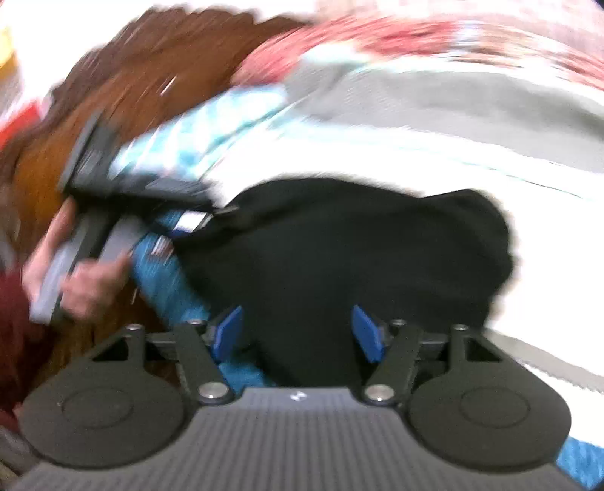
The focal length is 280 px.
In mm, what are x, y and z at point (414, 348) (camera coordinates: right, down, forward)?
(34, 30, 77)

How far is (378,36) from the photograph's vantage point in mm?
733

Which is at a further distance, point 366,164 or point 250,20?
point 250,20

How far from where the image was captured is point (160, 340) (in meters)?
0.08

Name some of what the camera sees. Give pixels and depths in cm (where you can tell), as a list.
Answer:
- wooden headboard [125, 94]: 80.5 cm
- black pants [347, 257]

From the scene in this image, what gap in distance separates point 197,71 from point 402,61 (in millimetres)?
816

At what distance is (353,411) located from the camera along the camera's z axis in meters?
0.05

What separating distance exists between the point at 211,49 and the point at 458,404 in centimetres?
133.4

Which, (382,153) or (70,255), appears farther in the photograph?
(382,153)

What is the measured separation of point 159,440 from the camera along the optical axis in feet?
0.13

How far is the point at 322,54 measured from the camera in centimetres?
65.8

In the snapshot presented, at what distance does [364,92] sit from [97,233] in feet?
2.02

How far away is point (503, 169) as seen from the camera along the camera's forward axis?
0.30 meters

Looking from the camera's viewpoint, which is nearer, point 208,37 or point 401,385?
point 401,385

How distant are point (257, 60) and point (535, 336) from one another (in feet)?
3.05

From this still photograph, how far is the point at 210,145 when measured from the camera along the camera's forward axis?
65.3 centimetres

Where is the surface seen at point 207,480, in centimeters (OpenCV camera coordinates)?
(-1.5, 3.8, 3.3)

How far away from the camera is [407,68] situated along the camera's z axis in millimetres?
518
